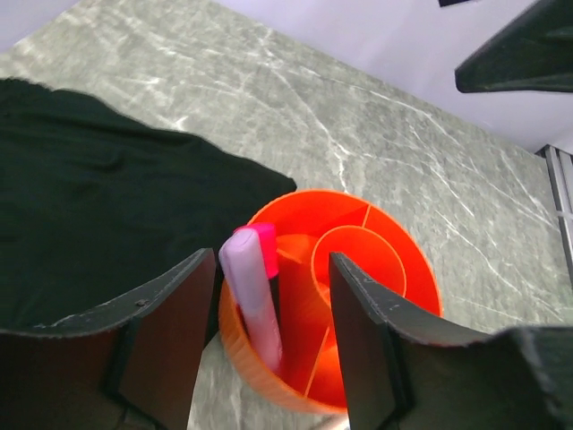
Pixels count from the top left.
Does the pink marker @ (265, 246) fall at a range of less than 90 millimeters from the camera? Return a boolean.
False

Which is closer to the camera if you compare the point at (44, 172) and the point at (569, 218)?
The point at (44, 172), I think.

Is the distance from the camera to the purple marker @ (254, 300) greater than the distance to the point at (94, 236)? Return a boolean.
False

